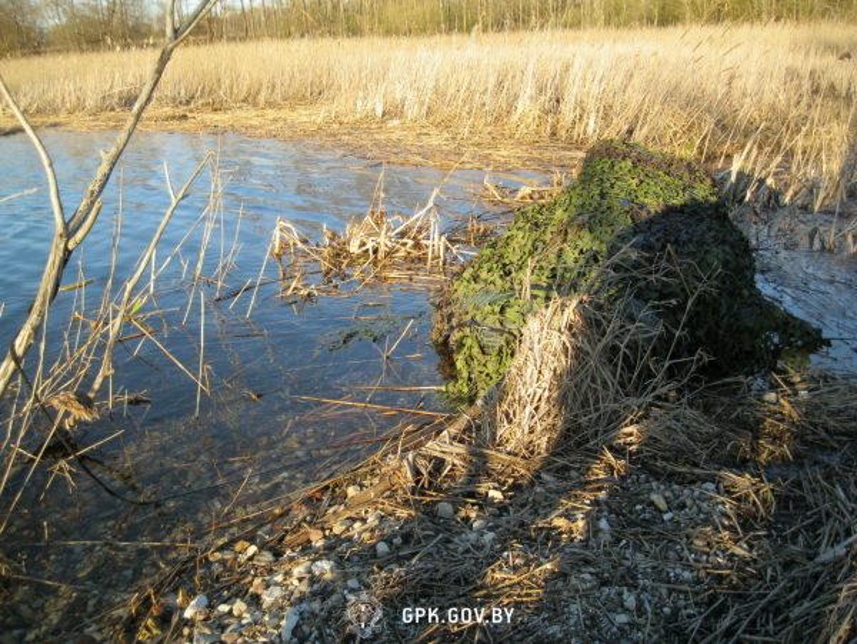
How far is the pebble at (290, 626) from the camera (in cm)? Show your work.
Endpoints: (295, 608), (282, 641)
Physical size ≈ 10.6 cm
Size in pixels = √((295 − 282)² + (641 − 608)²) = 35 px
Focal length ≈ 630 px
Distance = focal length × physical size / size in pixels = 630 × 10.6 / 35 = 190.8 cm
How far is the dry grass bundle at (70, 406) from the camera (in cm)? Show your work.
Endpoints: (54, 394), (97, 418)
Physical size ≈ 21.2 cm
Size in pixels = √((97 − 54)² + (418 − 394)²) = 49 px
Distance = focal length × physical size / size in pixels = 630 × 21.2 / 49 = 272.6 cm
